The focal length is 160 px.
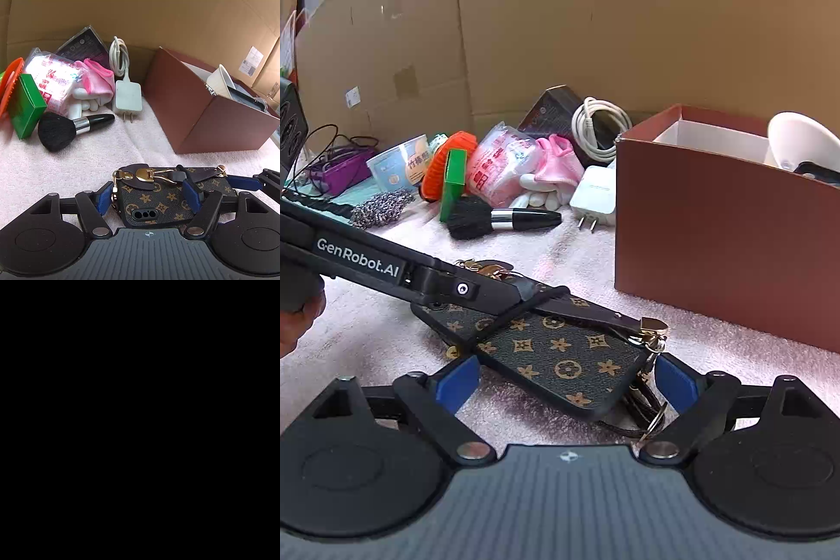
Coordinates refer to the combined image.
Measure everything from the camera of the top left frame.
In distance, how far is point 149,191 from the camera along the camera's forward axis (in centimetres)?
13.5

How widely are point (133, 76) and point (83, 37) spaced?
145mm

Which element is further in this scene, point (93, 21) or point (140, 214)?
point (93, 21)

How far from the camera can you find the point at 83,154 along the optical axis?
0.607 feet

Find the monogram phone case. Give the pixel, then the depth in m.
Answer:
(155, 202), 0.127 m

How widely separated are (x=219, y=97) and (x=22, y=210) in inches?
9.47

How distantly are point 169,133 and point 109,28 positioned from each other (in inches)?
8.60

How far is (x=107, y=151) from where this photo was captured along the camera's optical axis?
0.649ft

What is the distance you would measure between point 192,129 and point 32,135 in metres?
0.212

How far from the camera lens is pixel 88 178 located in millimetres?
164

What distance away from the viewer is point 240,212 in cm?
6.4

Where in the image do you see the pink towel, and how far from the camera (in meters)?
[34,172], 0.147 meters

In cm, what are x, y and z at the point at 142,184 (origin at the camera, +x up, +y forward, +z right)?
(-3.9, 13.8, 0.3)

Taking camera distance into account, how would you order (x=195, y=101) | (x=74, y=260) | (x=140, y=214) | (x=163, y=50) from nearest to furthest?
(x=74, y=260), (x=140, y=214), (x=195, y=101), (x=163, y=50)

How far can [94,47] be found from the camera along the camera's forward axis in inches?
8.77

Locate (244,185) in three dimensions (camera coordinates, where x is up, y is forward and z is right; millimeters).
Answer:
(-60, 175, 139)

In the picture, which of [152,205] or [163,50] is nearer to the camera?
[152,205]

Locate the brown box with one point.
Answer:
(217, 120)

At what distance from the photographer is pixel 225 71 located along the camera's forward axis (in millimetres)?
281

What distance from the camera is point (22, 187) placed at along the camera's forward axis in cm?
13.0
